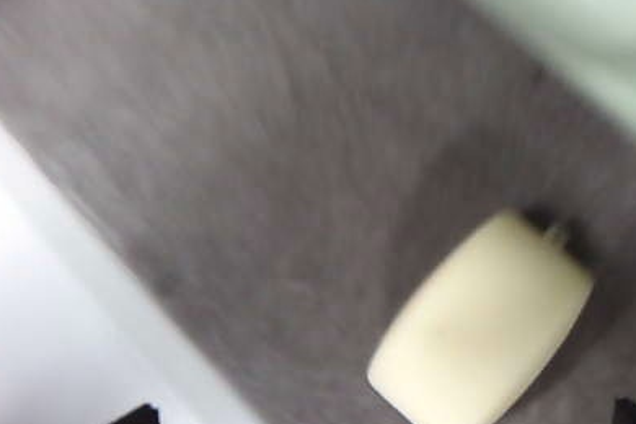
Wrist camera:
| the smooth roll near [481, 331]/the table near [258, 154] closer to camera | smooth roll |
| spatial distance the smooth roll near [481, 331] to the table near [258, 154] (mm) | 105 |
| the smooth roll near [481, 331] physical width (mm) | 36 |
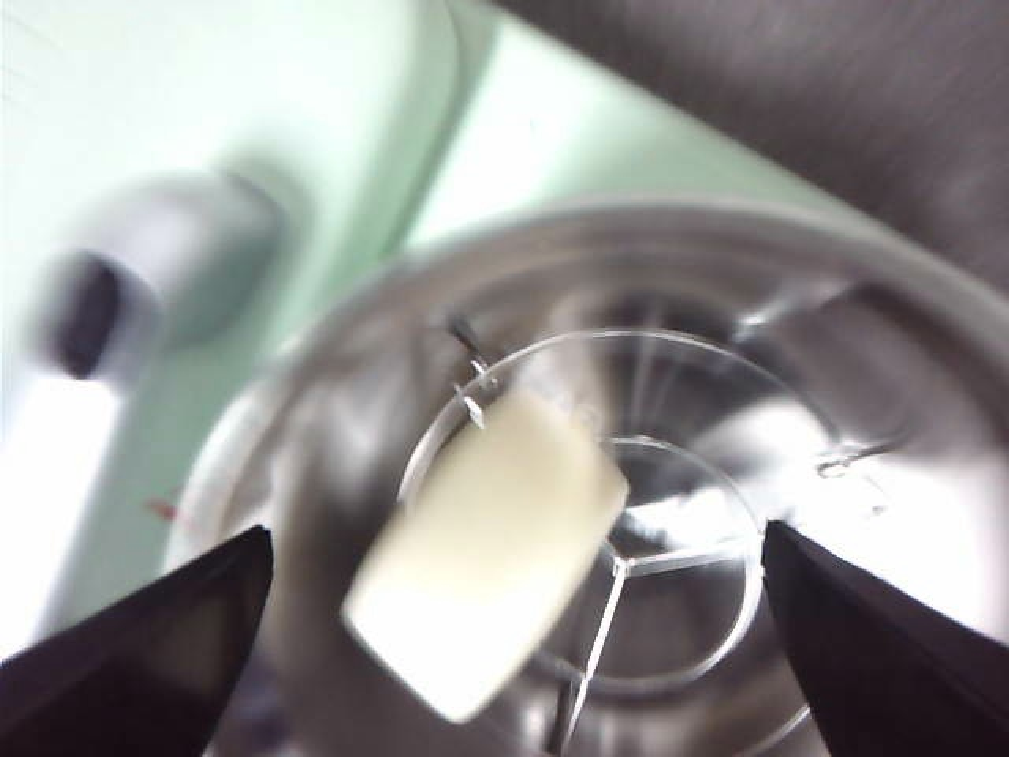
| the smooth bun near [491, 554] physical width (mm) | 36 |
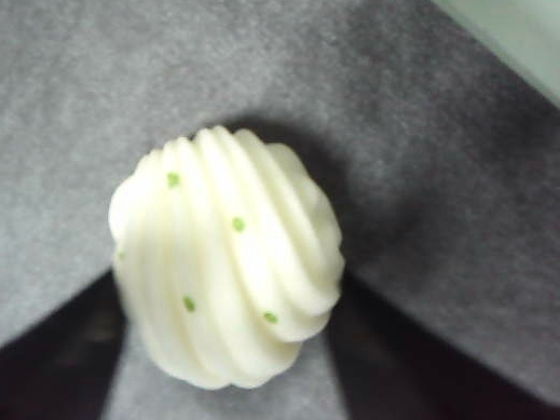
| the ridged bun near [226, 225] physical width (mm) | 47 |
